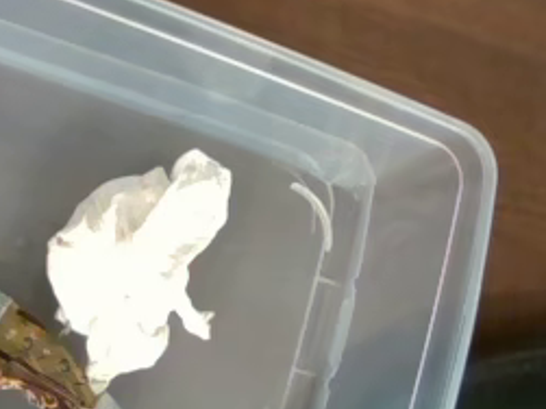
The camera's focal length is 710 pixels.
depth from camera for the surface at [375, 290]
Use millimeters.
344 millimeters.
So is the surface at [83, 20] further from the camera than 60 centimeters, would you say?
No.
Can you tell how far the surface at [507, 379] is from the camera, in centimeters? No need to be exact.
Approximately 39 centimeters.
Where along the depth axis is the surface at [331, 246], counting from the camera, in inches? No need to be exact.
I'd estimate 14 inches.
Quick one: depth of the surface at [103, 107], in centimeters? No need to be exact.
The depth is 34 centimeters.
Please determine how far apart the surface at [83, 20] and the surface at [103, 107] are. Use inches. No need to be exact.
They're about 3 inches apart.
